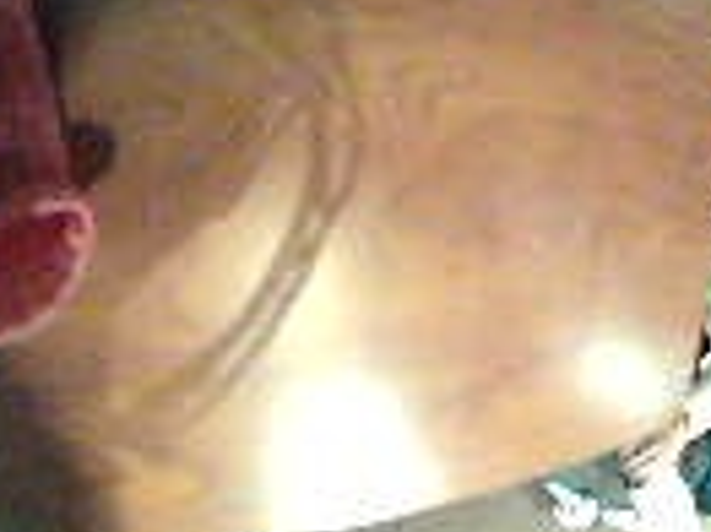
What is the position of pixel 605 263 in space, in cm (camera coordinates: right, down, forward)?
(17.3, -0.3, 25.0)

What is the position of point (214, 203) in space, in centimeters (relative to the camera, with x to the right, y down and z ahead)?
(-7.1, -3.0, 21.1)

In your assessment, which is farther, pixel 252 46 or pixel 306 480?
pixel 306 480

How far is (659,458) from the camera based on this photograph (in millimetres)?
490

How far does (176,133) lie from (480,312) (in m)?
0.194

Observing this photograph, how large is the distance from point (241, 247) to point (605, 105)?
240 millimetres

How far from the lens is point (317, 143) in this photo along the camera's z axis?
0.213m

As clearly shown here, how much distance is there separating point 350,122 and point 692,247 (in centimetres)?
29.1

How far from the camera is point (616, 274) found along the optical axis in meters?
0.254

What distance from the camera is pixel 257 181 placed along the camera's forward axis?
0.696 ft

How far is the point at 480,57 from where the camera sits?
0.213 metres

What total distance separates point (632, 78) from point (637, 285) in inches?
6.28

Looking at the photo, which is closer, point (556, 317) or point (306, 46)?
point (306, 46)

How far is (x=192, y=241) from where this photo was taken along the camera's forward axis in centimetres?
21.3

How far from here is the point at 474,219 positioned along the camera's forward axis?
0.231m

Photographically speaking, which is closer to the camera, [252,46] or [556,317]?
[252,46]

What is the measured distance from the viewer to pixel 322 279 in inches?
8.87

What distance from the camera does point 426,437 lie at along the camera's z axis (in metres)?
0.253

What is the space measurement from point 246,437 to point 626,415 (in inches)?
11.72

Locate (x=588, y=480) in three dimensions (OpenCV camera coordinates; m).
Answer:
(0.365, 0.374, 0.557)

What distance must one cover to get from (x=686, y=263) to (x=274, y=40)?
34.2cm
